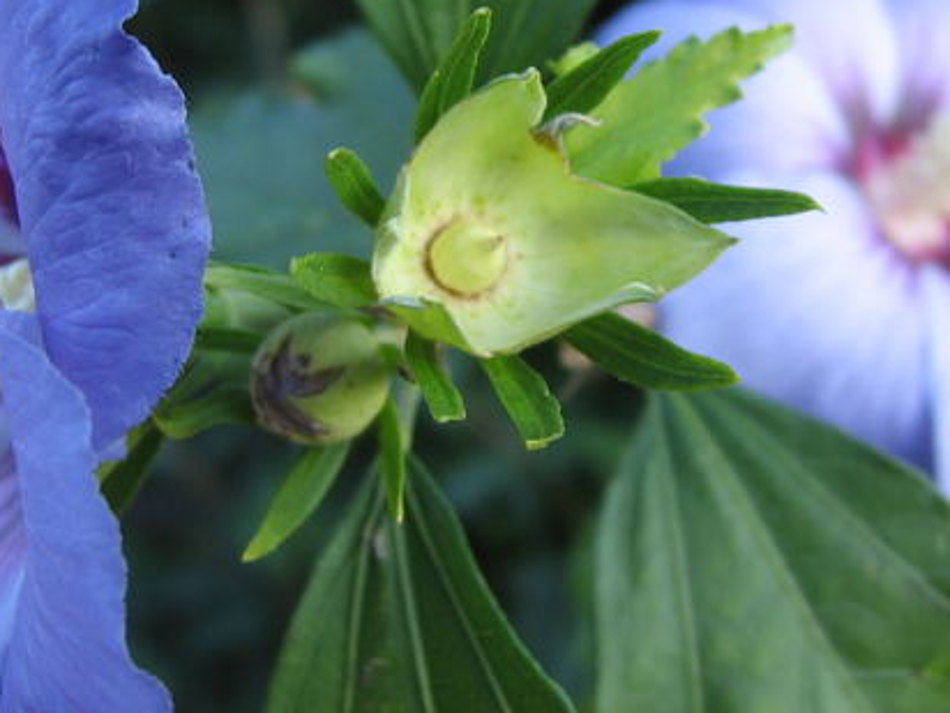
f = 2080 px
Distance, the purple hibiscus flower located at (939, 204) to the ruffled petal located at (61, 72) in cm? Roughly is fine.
11 centimetres
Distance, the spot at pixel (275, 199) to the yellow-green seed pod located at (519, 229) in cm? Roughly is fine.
6 centimetres
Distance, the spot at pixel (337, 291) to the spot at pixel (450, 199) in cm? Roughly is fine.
1 centimetre
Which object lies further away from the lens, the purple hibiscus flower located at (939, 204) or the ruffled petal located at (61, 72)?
the purple hibiscus flower
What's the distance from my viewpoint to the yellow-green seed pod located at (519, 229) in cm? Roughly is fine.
15 centimetres
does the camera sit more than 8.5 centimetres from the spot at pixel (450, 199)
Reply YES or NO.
YES
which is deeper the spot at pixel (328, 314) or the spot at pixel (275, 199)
the spot at pixel (275, 199)
